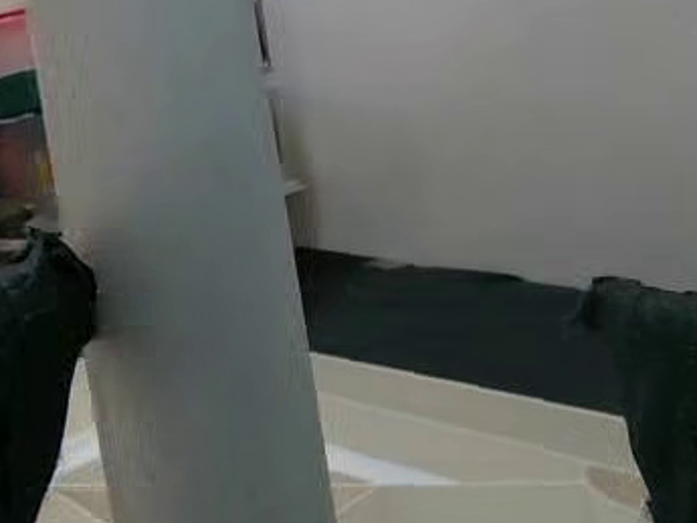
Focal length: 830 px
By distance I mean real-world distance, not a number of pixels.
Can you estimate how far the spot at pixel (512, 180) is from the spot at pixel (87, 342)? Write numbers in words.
eighty centimetres

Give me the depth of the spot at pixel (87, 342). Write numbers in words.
nine centimetres

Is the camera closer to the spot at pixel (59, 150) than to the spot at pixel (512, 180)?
yes

